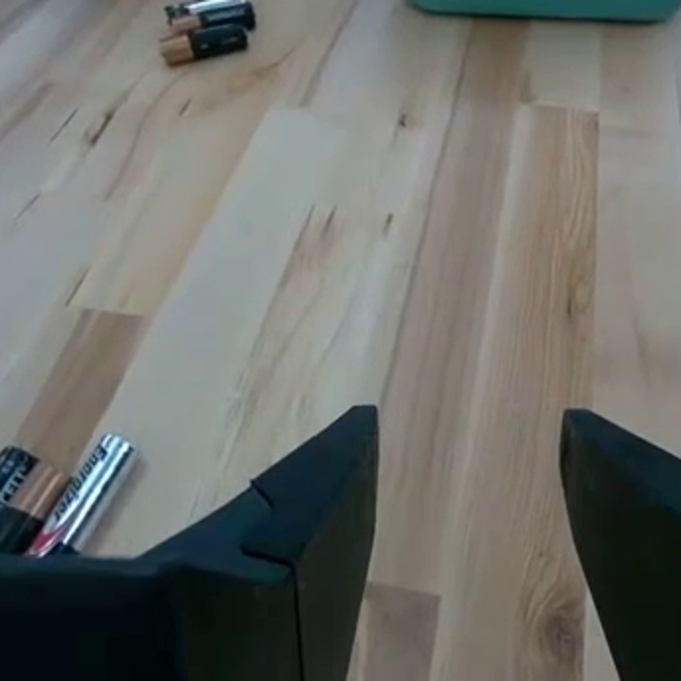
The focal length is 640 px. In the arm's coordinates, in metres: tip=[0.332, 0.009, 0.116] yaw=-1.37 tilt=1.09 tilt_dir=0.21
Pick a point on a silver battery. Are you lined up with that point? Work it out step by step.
Silver battery: at (82, 505)
Spot straight below the gripper: (458, 639)
Error right in the picture: about -0.117 m
Error up in the picture: about 0.034 m
Picture right, in the arm's axes = (cos(yaw), sin(yaw)) = (cos(-1.37), sin(-1.37)) = (0.199, -0.980)
Picture up, in the arm's axes = (-sin(yaw), cos(yaw)) = (0.980, 0.199)
Move = error right * picture right + error up * picture up = -0.117 * (0.199, -0.980) + 0.034 * (0.980, 0.199) = (0.010, 0.121) m
New position = tip + move = (0.332, 0.009) + (0.010, 0.121) = (0.342, 0.130) m
Length of the move = sqrt(0.010^2 + 0.121^2) = 0.121 m
Lined up (within 0.02 m)? 0.121 >= 0.02, so no
